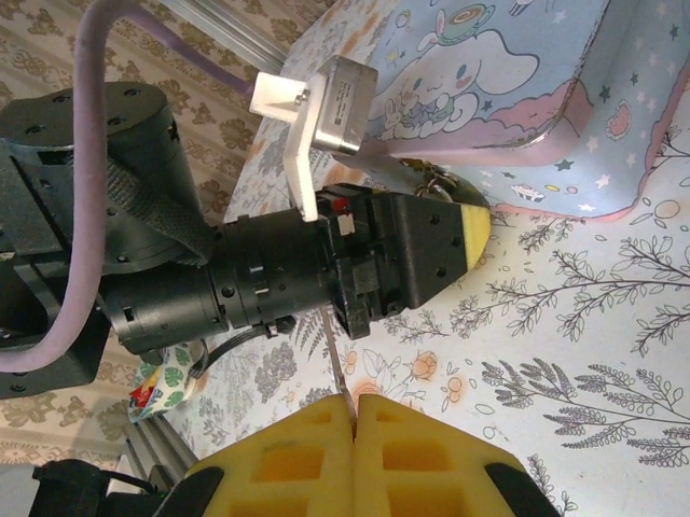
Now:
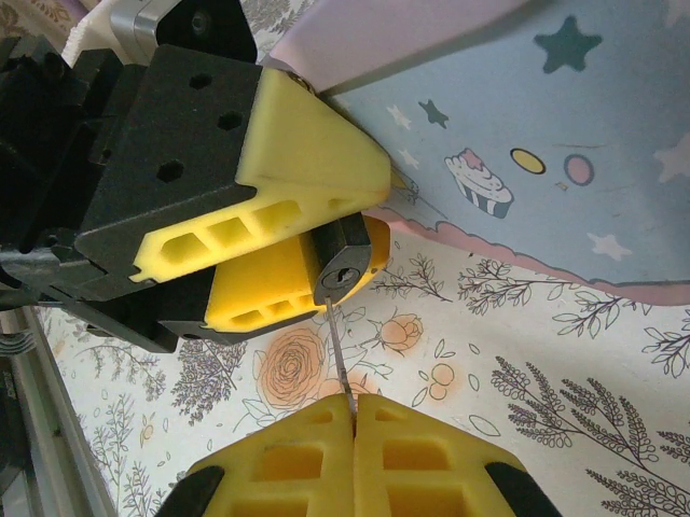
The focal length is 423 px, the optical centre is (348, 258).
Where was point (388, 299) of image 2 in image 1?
[412, 346]
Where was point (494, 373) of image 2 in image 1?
[483, 373]
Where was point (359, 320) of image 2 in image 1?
[398, 366]
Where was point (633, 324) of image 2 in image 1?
[550, 316]
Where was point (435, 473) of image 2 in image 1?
on the gripper
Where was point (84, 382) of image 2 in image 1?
hidden
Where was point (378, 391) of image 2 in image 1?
[420, 409]
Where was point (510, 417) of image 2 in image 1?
[497, 398]
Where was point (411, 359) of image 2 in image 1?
[434, 381]
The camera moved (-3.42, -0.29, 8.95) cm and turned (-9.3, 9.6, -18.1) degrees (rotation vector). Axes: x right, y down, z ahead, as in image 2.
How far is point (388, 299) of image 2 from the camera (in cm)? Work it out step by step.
Same point in image 1: (412, 346)
Lens distortion: small
With the camera's turn undone = (412, 346) rotated by (9.3, -9.6, 18.1) degrees = (322, 281)
Disparity in x = 322 − 388 = -66 px
Pixels from centre = 322 − 348 = -26 px
Depth = (focal length × move right − pixels from centre × move ahead) / disparity = (423 × (-3.42) − (-26) × 8.95) / (-66) = (-1446.66 − (-232.7)) / (-66) = -1213.96 / (-66) = 18.4 cm
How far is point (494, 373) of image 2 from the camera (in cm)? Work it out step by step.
Same point in image 1: (483, 373)
Lens distortion: small
With the camera's turn undone = (483, 373) rotated by (9.3, -9.6, 18.1) degrees = (377, 323)
Disparity in x = 377 − 494 = -117 px
Pixels from centre = 377 − 348 = 29 px
Depth = (focal length × move right − pixels from centre × move ahead) / disparity = (423 × (-3.42) − 29 × 8.95) / (-117) = (-1446.66 − 259.55) / (-117) = -1706.21 / (-117) = 14.6 cm
